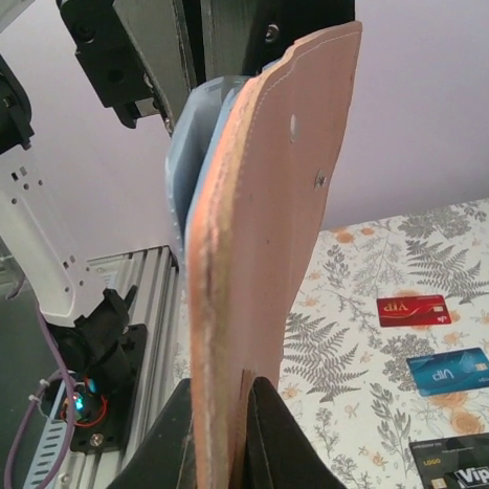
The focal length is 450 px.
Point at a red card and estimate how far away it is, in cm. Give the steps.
Location: (406, 311)
Opposite edges: (380, 313), (446, 309)
Size in the image = sqrt((446 - 380)^2 + (313 - 309)^2) = 66 px
True size ≈ 8.3 cm
Distance from the camera = focal length * true size / size in the image = 450 * 8.3 / 66 = 56.6 cm
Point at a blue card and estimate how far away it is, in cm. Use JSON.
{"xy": [459, 371], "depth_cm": 50.1}
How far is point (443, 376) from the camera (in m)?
0.50
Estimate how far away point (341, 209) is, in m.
0.81
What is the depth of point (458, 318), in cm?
56.0
